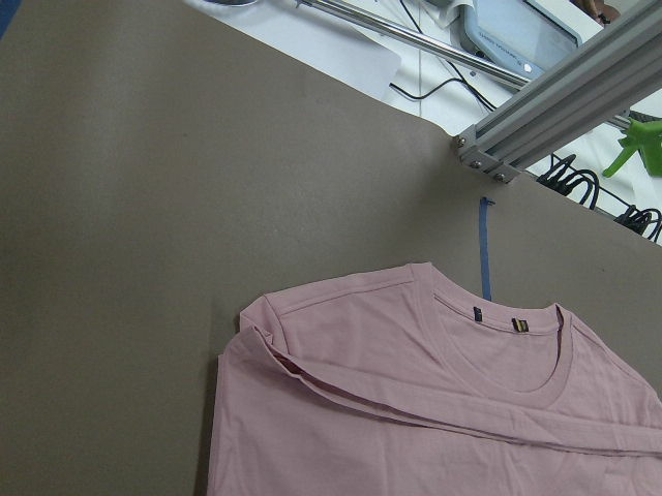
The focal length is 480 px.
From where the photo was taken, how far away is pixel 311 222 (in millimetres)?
356

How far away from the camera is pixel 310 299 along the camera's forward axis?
0.33 meters

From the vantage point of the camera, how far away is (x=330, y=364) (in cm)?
32.1

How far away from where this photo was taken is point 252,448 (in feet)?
0.90

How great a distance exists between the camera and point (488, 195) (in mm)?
476

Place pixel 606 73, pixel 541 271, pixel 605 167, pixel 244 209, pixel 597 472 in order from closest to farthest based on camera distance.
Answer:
pixel 244 209 → pixel 606 73 → pixel 597 472 → pixel 541 271 → pixel 605 167

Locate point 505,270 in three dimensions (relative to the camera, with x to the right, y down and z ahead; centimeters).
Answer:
(16.2, 1.8, 44.9)

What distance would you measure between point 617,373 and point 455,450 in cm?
23.7

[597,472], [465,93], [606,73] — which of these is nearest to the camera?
[606,73]

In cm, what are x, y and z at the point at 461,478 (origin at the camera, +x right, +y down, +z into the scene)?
(9.2, 16.1, 33.9)

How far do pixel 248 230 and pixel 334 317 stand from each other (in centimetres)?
8.4

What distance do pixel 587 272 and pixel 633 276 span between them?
9.5 centimetres

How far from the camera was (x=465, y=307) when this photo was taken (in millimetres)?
405

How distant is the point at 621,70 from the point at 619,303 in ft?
0.92

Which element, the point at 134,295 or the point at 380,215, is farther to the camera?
the point at 380,215

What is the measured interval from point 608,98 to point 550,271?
178 millimetres

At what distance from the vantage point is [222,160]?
336 mm

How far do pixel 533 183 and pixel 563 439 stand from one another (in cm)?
26.3

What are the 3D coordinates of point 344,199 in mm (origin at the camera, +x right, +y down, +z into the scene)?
(11, -40, 380)

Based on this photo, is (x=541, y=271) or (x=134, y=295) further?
(x=541, y=271)

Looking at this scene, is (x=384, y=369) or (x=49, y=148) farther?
(x=384, y=369)

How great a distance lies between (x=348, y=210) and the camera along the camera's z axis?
378 millimetres

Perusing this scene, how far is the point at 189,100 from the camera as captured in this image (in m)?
0.34
